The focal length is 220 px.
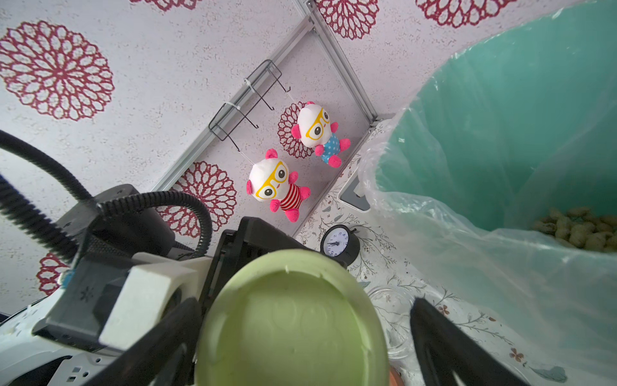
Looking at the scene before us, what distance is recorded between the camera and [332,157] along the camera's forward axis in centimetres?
70.9

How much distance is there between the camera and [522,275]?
4.45 inches

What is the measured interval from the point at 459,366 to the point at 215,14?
71.7cm

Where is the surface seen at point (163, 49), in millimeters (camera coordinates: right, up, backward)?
(-338, 307, -508)

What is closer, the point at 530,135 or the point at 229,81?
the point at 530,135

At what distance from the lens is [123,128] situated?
504mm

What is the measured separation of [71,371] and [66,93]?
18.82 inches

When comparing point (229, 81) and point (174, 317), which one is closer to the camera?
point (174, 317)

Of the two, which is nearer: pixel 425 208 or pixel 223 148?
pixel 425 208

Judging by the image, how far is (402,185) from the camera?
222 millimetres

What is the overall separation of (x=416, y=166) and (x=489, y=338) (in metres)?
0.243

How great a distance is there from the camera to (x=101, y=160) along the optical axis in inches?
19.56

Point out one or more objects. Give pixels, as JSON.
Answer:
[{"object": "clear plastic liner", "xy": [434, 234]}]

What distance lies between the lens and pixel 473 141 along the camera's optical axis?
0.280 meters

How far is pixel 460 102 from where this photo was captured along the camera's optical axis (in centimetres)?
25.8

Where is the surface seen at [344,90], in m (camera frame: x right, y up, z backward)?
(0.137, 0.324, -0.759)

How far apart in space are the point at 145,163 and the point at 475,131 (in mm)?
671

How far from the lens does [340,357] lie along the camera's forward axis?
8.3 centimetres
